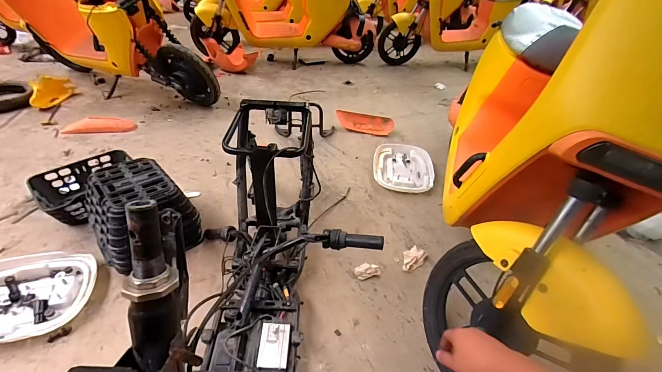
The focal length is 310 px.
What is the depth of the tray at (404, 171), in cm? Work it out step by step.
Endpoints: (372, 168), (434, 168)
Real span ≈ 29.6 cm
Apparent span = 434 - 372 = 62 px
Distance from the camera = focal length * real span / apparent span = 310 * 29.6 / 62 = 148.0 cm
